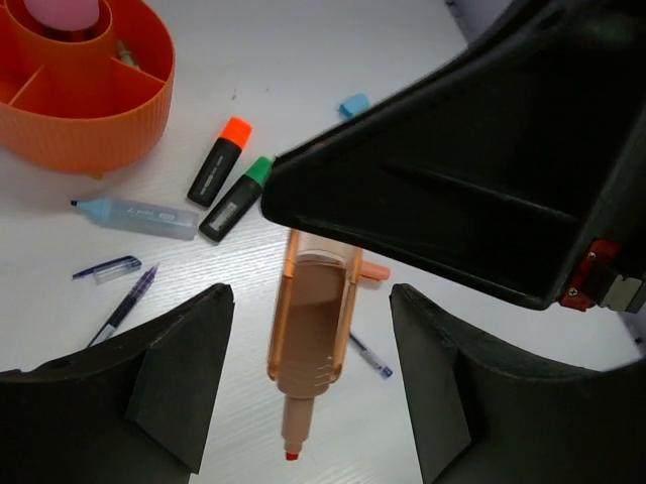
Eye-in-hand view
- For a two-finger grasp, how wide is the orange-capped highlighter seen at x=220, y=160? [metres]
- 0.03 m
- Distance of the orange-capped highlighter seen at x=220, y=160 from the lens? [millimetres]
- 387 mm
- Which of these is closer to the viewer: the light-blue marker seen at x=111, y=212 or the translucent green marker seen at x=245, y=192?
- the light-blue marker
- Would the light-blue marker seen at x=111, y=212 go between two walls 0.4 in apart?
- no
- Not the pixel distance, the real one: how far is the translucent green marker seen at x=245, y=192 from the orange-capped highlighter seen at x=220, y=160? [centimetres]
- 4 cm
